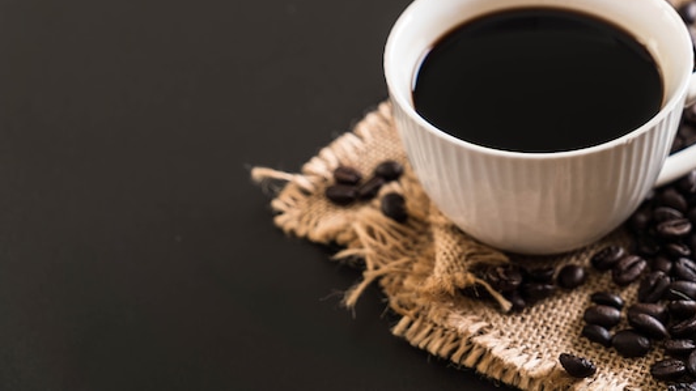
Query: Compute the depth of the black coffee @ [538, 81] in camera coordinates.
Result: 502 mm
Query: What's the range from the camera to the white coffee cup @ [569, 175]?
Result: 465 mm
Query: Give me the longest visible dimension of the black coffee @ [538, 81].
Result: 75 mm
